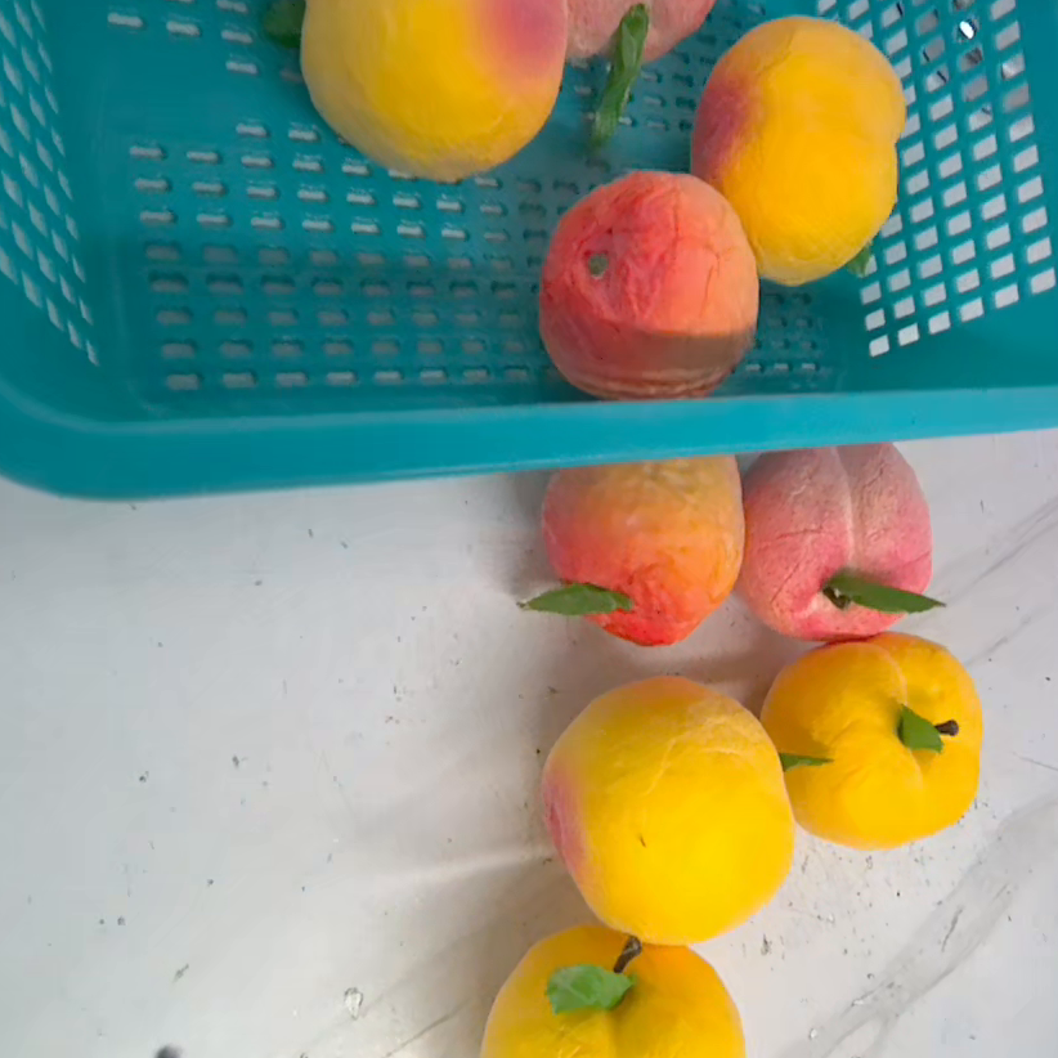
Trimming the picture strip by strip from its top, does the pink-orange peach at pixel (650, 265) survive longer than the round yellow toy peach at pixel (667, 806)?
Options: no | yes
no
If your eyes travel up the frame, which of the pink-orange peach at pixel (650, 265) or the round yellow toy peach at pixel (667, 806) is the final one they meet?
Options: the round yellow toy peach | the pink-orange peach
the pink-orange peach
